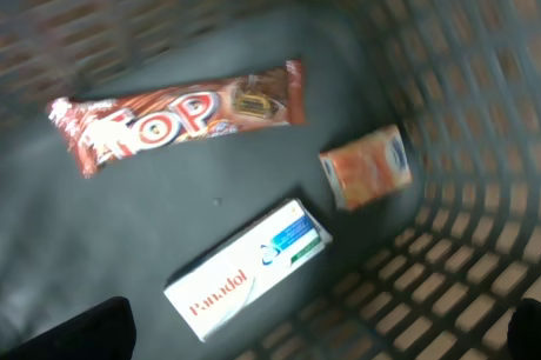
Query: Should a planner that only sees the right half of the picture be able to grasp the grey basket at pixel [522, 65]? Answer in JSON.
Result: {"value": "yes"}
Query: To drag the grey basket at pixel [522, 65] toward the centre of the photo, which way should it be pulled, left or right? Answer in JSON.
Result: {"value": "left"}
